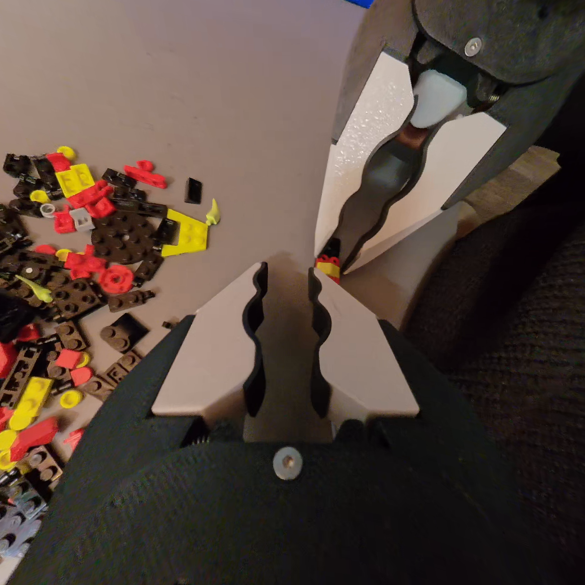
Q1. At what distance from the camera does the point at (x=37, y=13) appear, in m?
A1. 0.167 m

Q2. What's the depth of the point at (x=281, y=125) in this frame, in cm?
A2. 19.6 cm

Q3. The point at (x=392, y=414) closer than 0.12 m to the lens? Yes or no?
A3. yes

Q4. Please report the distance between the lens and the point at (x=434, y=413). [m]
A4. 0.063 m

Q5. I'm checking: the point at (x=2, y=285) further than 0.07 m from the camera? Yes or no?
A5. yes

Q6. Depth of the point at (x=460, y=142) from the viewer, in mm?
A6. 118 mm

